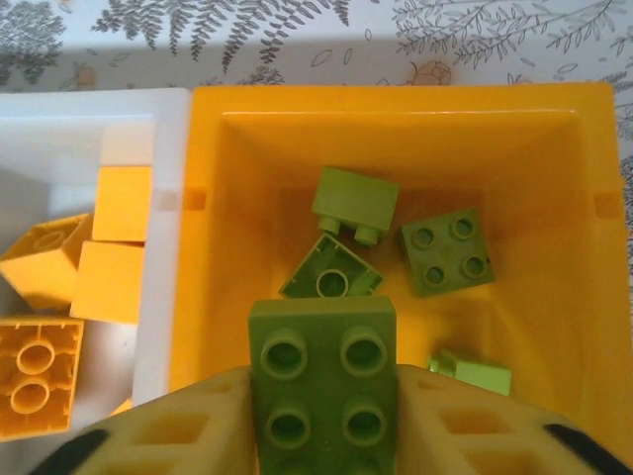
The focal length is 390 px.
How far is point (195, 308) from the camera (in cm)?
10.6
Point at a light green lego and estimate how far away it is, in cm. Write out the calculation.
Position in the image: (357, 202)
Edge pixels: (315, 196), (392, 217)
Size in the image = sqrt((392 - 315)^2 + (217 - 196)^2) = 80 px
Physical size: about 3.1 cm
Distance from the camera = focal length * physical size / size in the image = 390 * 3.1 / 80 = 15.1 cm
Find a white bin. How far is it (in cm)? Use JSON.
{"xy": [57, 136], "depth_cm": 13.0}
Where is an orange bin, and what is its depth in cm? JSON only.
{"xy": [521, 153], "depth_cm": 12.7}
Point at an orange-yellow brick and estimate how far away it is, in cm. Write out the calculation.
Position in the image: (38, 266)
Edge pixels: (28, 304), (52, 221)
Size in the image = sqrt((52 - 28)^2 + (304 - 221)^2) = 86 px
Physical size: about 4.0 cm
Distance from the camera = focal length * physical size / size in the image = 390 * 4.0 / 86 = 18.1 cm
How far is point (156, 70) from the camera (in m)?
0.205
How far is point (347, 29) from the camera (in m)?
0.197
